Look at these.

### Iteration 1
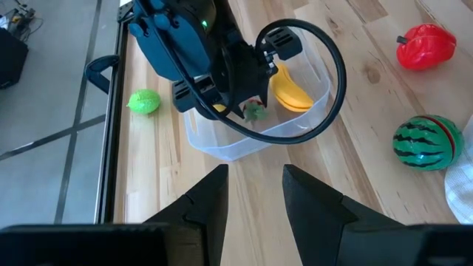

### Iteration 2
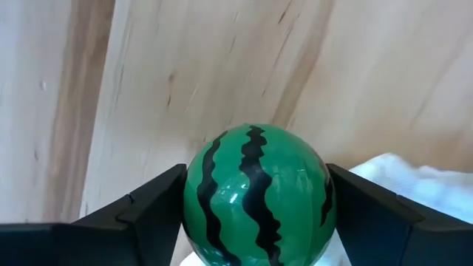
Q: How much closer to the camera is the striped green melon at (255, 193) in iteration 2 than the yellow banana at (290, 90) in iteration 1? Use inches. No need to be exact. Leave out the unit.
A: 11
